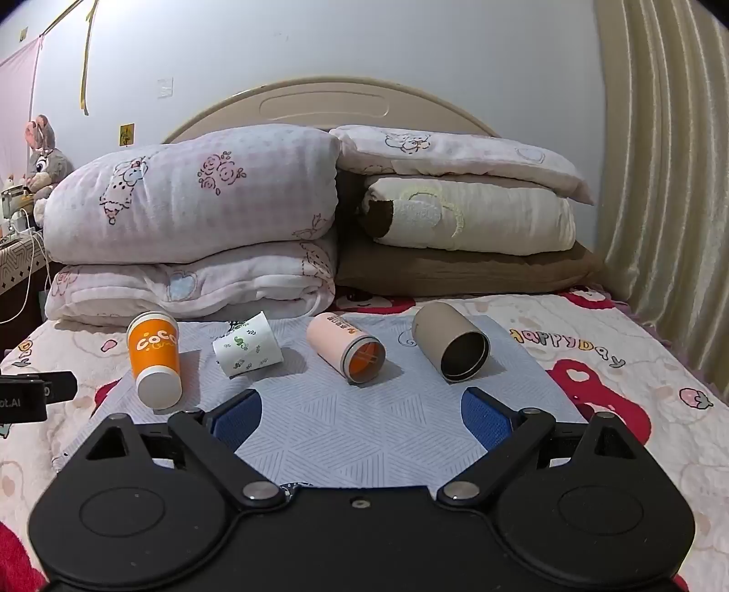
Question: Say the depth of the bedsheet at (x=615, y=364). I need it in mm.
Answer: 486 millimeters

Question: When you look at this picture and think about how far things are from the camera, which would you say is nearer, the pink cup at (x=344, y=348) or the headboard at (x=319, y=102)?
Answer: the pink cup

Question: What is the distance between the camera and pixel (x=213, y=227), in mm?
Answer: 526 millimeters

